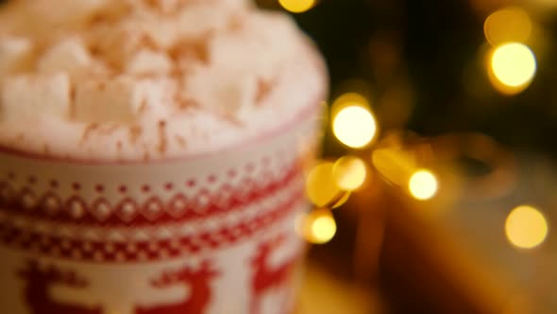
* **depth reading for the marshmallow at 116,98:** 0.255 meters
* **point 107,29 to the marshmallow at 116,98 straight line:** 0.027 meters
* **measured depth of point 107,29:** 0.275 meters
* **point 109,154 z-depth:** 0.253 meters
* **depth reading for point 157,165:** 0.255 meters
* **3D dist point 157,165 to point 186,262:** 0.028 meters
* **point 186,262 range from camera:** 0.269 meters
